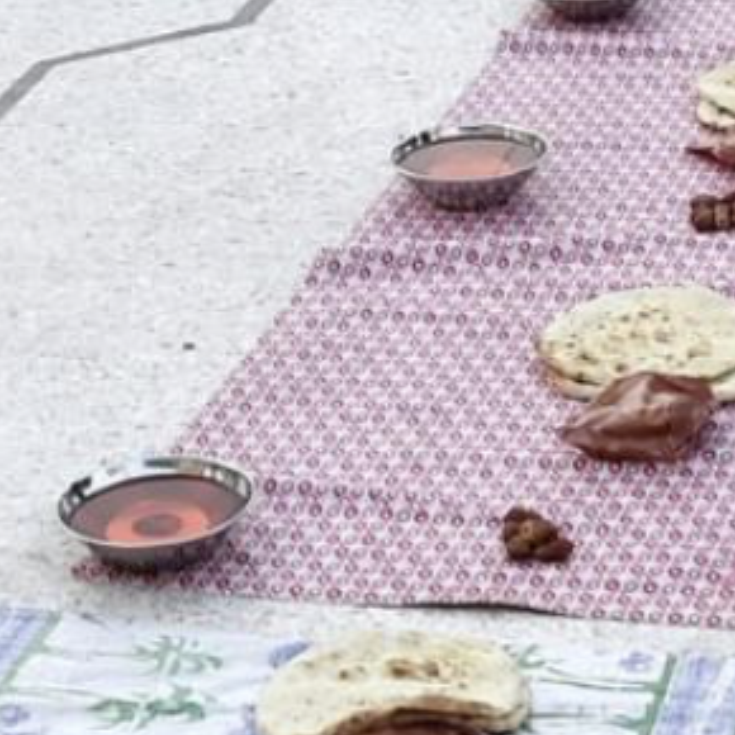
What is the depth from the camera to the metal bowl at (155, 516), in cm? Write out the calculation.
Edges: (66, 533), (250, 481)
Actual size across the line of sight ≈ 17.1 cm
Apparent size = √((250 − 66)² + (533 − 481)²) = 191 px
Focal length ≈ 3540 px
Depth = focal length × actual size / apparent size = 3540 × 17.1 / 191 = 316.9 cm
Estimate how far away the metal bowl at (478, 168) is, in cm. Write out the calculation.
Edges: (392, 158), (543, 158)
Actual size across the line of sight ≈ 16.6 cm
Apparent size = 543 − 392 = 151 px
Depth = focal length × actual size / apparent size = 3540 × 16.6 / 151 = 389.2 cm
